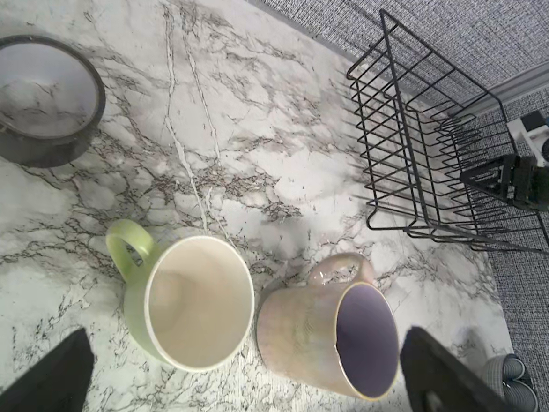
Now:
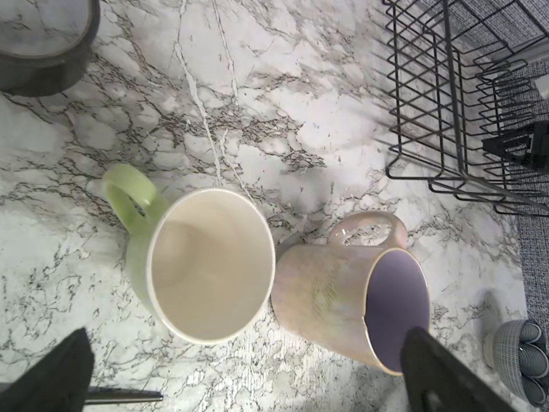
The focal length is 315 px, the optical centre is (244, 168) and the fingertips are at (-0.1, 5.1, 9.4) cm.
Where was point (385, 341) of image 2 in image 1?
[360, 371]
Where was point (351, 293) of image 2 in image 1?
[324, 325]
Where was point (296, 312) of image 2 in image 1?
[281, 352]
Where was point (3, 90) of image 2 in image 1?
[22, 163]
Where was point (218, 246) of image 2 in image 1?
[205, 290]
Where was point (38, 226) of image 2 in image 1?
[45, 279]
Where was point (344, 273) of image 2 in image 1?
[318, 308]
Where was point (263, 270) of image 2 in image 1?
[244, 305]
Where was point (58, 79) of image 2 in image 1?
[68, 152]
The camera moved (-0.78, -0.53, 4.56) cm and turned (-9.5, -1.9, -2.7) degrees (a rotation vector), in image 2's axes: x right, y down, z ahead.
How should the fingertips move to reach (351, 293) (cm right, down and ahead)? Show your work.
Same point in image 1: (324, 325)
Lens distortion: small
Without the rotation = (324, 325) rotated by (9.5, 1.9, 2.7) degrees = (324, 269)
Parallax in x = 324 - 351 = -27 px
Pixels from centre = 324 - 244 = 80 px
Depth = (focal length * move right - pixels from centre * move ahead) / parallax = (315 * (-0.78) - 80 * 4.56) / (-27) = (-245.7 - 364.8) / (-27) = -610.5 / (-27) = 22.6 cm
Right of the camera ≈ 7.6 cm
Down from the camera ≈ 8.4 cm
From the fingertips = (right, down, depth) - fingertips = (7.6, 8.4, 22.6) - (-0.1, 5.1, 9.4) = (7.7, 3.3, 13.2) cm
Is that point where the fingertips would close? no
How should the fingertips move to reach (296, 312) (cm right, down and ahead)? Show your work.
Same point in image 1: (281, 352)
Lens distortion: small, but non-square pixels can throw off triangulation
Depth ≈ 28.2 cm
Right of the camera ≈ 4.7 cm
Down from the camera ≈ 12.0 cm
From the fingertips = (right, down, depth) - fingertips = (4.7, 12.0, 28.2) - (-0.1, 5.1, 9.4) = (4.8, 6.9, 18.8) cm
Is that point where the fingertips would close? no
